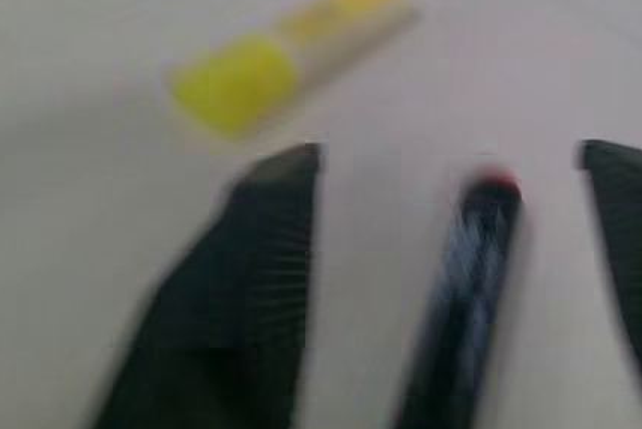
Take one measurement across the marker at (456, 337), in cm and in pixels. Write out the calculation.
True size ≈ 1.7 cm
Opposite edges: (422, 328), (489, 347)
Size in pixels = √((489 − 422)² + (347 − 328)²) = 70 px
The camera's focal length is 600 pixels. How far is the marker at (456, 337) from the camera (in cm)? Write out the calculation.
Depth = focal length × true size / size in pixels = 600 × 1.7 / 70 = 14.6 cm
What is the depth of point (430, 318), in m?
0.15
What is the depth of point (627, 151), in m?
0.09
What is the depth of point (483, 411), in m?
0.14
